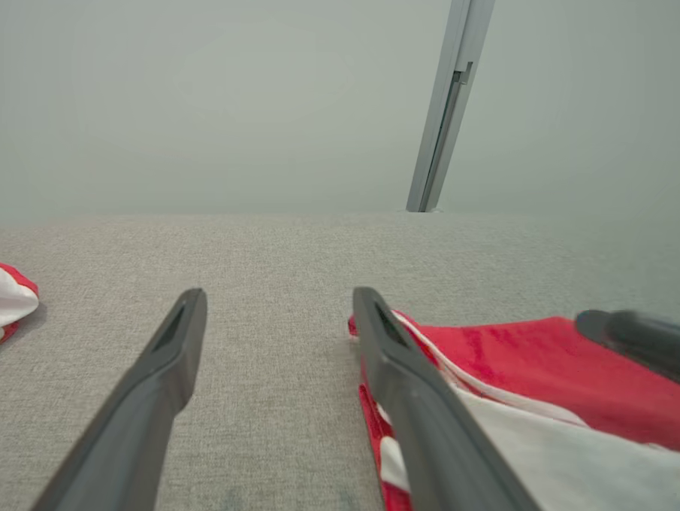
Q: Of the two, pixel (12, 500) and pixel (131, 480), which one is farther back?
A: Pixel (12, 500)
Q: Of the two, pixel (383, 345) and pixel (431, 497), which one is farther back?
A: Pixel (383, 345)
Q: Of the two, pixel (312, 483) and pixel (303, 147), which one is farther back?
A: Pixel (303, 147)
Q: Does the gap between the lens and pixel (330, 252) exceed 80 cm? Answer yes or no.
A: No
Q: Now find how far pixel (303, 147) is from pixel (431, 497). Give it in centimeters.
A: 64.9 cm
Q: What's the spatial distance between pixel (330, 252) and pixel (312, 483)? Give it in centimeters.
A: 20.2 cm
